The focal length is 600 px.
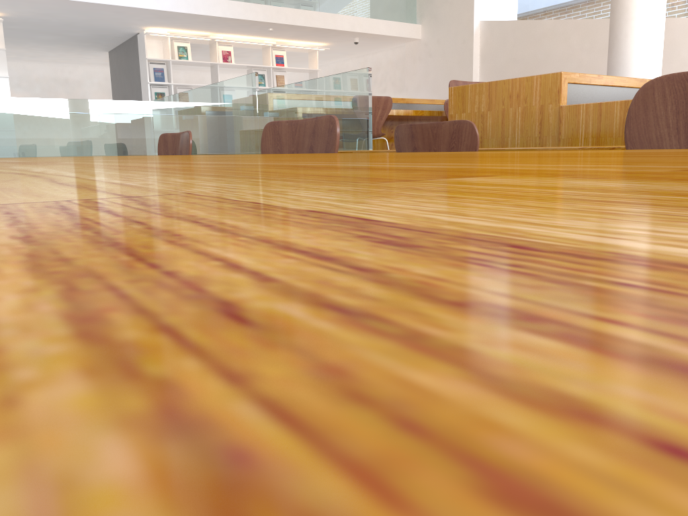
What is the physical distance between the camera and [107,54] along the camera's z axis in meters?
10.4

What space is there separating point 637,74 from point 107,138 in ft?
14.0

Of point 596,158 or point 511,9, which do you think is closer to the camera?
point 596,158

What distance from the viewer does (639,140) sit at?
0.73 metres

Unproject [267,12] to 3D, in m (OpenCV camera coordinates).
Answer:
(-1.04, -3.31, 8.04)

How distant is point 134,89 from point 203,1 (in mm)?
2242

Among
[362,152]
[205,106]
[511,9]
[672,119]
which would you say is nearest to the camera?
[672,119]

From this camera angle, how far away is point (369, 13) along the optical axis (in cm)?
908

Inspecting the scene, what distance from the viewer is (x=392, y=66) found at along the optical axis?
10398mm

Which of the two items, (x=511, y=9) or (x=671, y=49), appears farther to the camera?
(x=511, y=9)

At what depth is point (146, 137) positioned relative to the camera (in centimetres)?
290

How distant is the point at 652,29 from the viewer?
4895 millimetres

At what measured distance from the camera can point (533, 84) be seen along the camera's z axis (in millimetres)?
2928

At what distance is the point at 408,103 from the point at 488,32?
136 inches

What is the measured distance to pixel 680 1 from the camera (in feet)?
21.5

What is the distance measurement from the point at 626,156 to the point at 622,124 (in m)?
2.64

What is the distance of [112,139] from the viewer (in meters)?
2.81

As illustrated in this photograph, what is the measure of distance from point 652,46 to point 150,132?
13.7ft

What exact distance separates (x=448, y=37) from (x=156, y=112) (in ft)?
14.9

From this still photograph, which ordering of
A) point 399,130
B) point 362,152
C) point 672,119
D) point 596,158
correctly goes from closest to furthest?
1. point 596,158
2. point 672,119
3. point 399,130
4. point 362,152

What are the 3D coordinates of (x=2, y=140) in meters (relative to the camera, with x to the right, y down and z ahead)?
(-1.45, -0.50, 2.53)

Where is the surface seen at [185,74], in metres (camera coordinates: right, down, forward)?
(-3.41, -3.95, 12.85)

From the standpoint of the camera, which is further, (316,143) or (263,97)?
(263,97)
